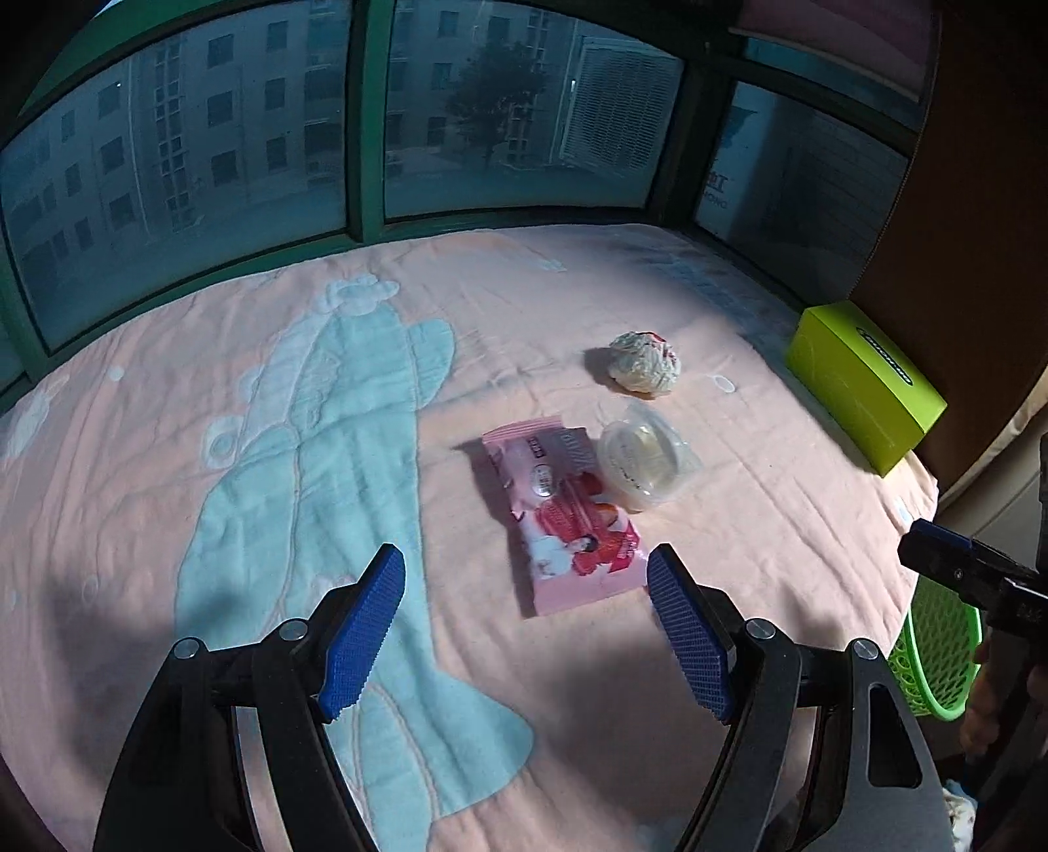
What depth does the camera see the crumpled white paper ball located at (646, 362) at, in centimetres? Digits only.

32.8

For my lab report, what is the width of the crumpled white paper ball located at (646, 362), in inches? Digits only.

2.7

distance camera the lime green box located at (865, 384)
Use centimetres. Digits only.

32.7

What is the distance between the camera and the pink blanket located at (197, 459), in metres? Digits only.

0.244

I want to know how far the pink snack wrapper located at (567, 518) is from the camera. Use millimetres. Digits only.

247

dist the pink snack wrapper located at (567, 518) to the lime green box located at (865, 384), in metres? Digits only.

0.383

